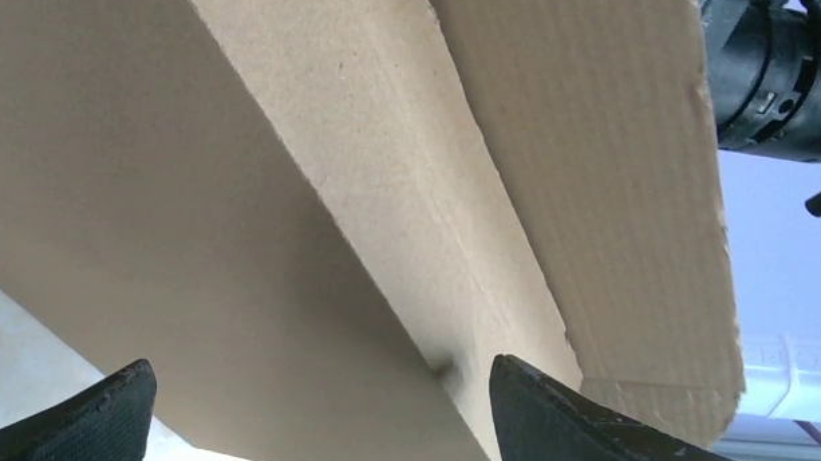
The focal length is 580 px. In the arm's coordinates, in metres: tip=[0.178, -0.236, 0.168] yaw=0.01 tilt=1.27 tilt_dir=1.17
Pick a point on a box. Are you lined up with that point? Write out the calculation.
Box: at (284, 200)
Where the gripper would land, going straight down: (35, 382)
Gap right in the image ≈ -0.037 m, after correcting for the viewing angle (in raw pixels, the point is right of the landing spot)
Gap up in the image ≈ 0.030 m
Image right, in the arm's axes = (cos(yaw), sin(yaw)) = (cos(0.01), sin(0.01)) = (1.000, 0.010)
Image up, in the arm's axes = (-sin(yaw), cos(yaw)) = (-0.010, 1.000)
Move = gap right × image right + gap up × image up = -0.037 × (1.000, 0.010) + 0.030 × (-0.010, 1.000) = (-0.037, 0.030) m
New position = tip + move = (0.178, -0.236) + (-0.037, 0.030) = (0.141, -0.206) m
Length of the move = √((-0.037)² + 0.030²) = 0.048 m
Lined up (within 0.02 m)? 0.048 ≥ 0.02, so no
